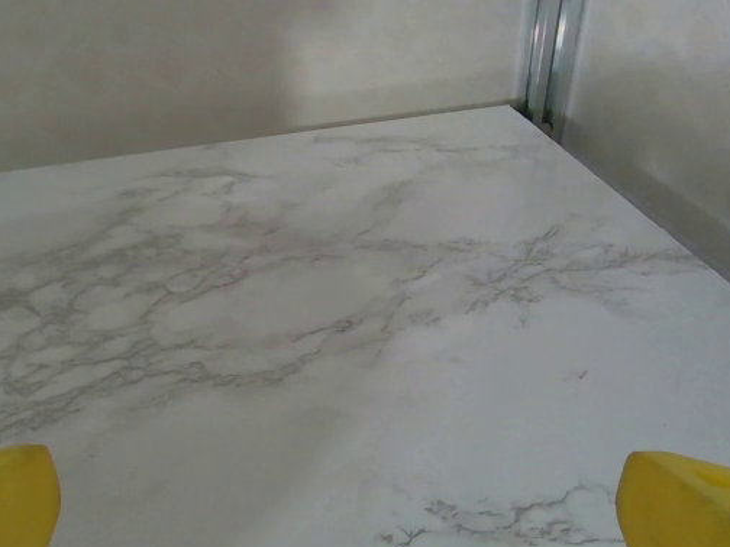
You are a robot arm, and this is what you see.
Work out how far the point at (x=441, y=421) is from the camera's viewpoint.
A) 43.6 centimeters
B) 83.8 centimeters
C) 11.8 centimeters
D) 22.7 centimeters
D
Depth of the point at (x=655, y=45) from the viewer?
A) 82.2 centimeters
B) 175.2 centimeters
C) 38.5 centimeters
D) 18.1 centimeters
C
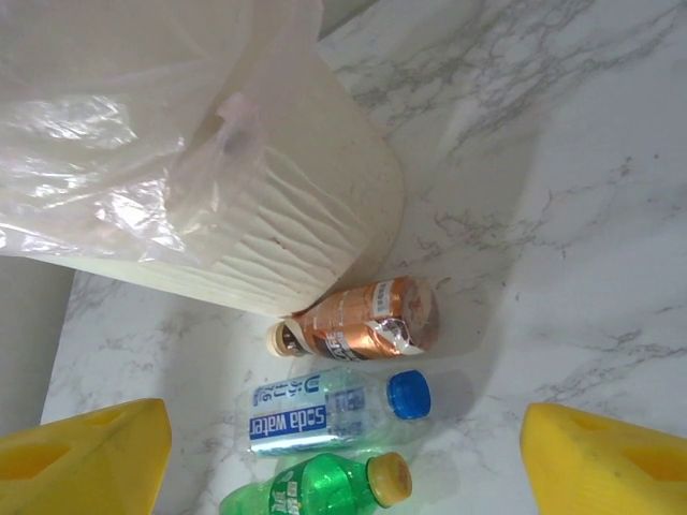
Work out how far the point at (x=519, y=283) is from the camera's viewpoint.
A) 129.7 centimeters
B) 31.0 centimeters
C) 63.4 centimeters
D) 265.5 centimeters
B
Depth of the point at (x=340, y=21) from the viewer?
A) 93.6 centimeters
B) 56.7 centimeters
B
